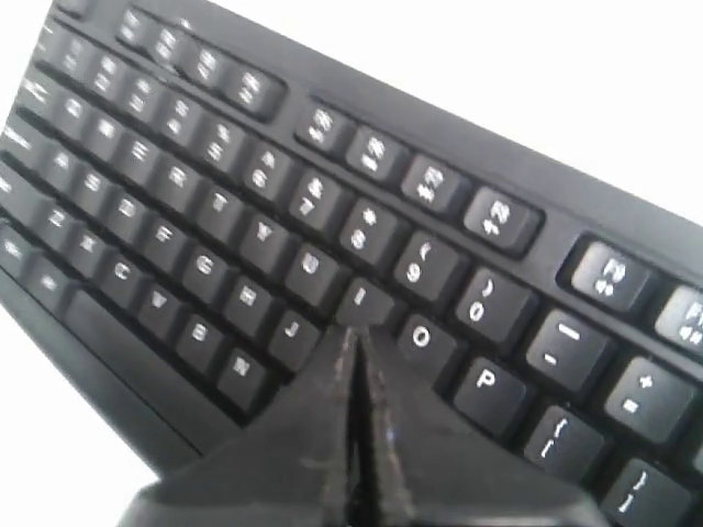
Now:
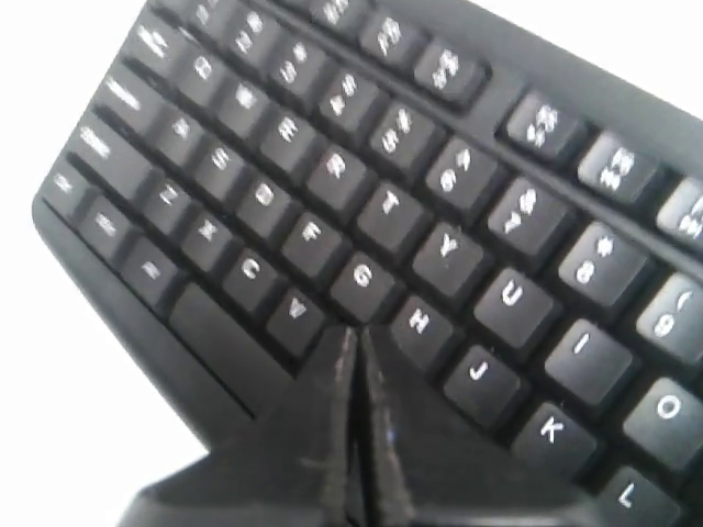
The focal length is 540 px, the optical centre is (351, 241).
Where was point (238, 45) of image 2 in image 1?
[98, 87]
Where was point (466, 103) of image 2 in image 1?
[266, 117]
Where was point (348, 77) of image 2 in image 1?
[179, 104]
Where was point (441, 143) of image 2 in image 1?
[251, 150]
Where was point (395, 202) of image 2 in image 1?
[221, 203]
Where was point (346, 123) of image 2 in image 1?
[180, 142]
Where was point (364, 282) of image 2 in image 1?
[204, 271]
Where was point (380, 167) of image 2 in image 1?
[210, 175]
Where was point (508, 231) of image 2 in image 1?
[300, 215]
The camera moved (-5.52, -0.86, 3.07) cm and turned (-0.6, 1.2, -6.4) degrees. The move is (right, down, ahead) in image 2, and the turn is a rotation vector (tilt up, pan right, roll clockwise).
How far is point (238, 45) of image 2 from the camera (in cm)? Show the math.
In image 1: (98, 87)
Lens distortion: small
With the camera's turn undone = (98, 87) rotated by (0.6, -1.2, 6.4) degrees = (103, 51)
Parallax in x = 103 - 238 = -135 px
Pixels from centre = 103 - 351 = -248 px
Depth = (focal length * move right - pixels from centre * move ahead) / parallax = (540 * (-5.52) - (-248) * 3.07) / (-135) = (-2980.8 - (-761.36)) / (-135) = -2219.44 / (-135) = 16.4 cm
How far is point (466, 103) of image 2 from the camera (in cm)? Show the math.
In image 1: (266, 117)
Lens distortion: small
With the camera's turn undone = (266, 117) rotated by (0.6, -1.2, 6.4) degrees = (269, 101)
Parallax in x = 269 - 466 = -197 px
Pixels from centre = 269 - 351 = -82 px
Depth = (focal length * move right - pixels from centre * move ahead) / parallax = (540 * (-5.52) - (-82) * 3.07) / (-197) = (-2980.8 - (-251.74)) / (-197) = -2729.06 / (-197) = 13.9 cm
